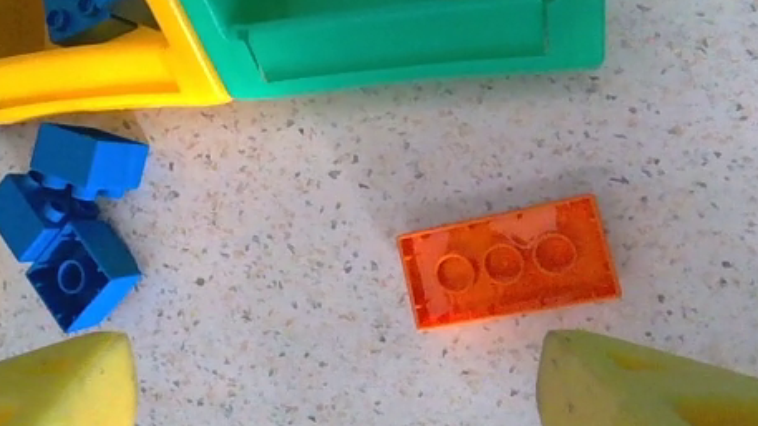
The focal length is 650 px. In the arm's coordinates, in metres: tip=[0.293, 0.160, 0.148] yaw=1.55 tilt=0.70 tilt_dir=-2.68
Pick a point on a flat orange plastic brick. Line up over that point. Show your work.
Flat orange plastic brick: pixel (510, 261)
Where the gripper would land: (477, 284)
Offset right in the image ≈ 0.010 m
Offset up in the image ≈ 0.007 m
Image right, in the arm's axes = (cos(yaw), sin(yaw)) = (cos(1.55), sin(1.55)) = (0.021, 1.000)
Image up, in the arm's axes = (-sin(yaw), cos(yaw)) = (-1.000, 0.021)
Move = offset right × image right + offset up × image up = 0.010 × (0.021, 1.000) + 0.007 × (-1.000, 0.021) = (-0.007, 0.010) m
Target = tip + move = (0.293, 0.160) + (-0.007, 0.010) = (0.286, 0.170) m
Length of the move = √((-0.007)² + 0.010²) = 0.012 m
Lined up already (within 0.02 m)? 0.012 < 0.02, so yes
